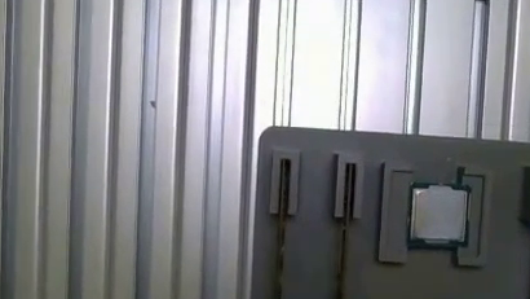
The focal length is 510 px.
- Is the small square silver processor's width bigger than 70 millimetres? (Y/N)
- N
